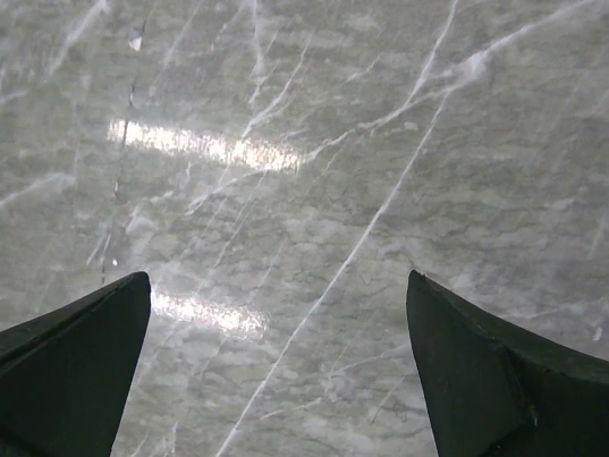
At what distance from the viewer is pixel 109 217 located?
1.063 ft

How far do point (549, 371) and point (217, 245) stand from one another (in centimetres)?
26.3

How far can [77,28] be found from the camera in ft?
1.054

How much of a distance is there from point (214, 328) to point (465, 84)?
23.5 cm

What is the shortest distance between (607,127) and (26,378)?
32.1cm

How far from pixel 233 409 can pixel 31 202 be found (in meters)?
0.218

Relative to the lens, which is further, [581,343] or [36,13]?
[36,13]

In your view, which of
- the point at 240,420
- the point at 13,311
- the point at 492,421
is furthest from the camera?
the point at 13,311

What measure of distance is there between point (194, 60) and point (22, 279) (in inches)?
8.39

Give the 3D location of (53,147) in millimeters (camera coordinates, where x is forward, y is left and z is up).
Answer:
(328, 189, 61)

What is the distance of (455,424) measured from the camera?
104mm

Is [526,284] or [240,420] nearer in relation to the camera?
[526,284]

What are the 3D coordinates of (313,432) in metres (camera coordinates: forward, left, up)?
(0.310, -0.006, -0.142)

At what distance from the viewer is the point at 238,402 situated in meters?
0.316

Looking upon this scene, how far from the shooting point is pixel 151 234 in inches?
12.60

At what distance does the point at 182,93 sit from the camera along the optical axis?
1.026ft

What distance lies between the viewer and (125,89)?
1.044ft

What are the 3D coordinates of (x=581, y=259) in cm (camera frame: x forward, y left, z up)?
(28.2, -17.3, -1.9)

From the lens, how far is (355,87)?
0.296m

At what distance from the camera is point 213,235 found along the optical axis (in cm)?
31.4

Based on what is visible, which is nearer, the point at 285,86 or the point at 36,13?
the point at 285,86

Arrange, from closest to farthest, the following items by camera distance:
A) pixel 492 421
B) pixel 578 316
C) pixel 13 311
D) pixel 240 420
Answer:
pixel 492 421 < pixel 578 316 < pixel 240 420 < pixel 13 311

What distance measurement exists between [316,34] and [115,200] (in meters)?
0.185
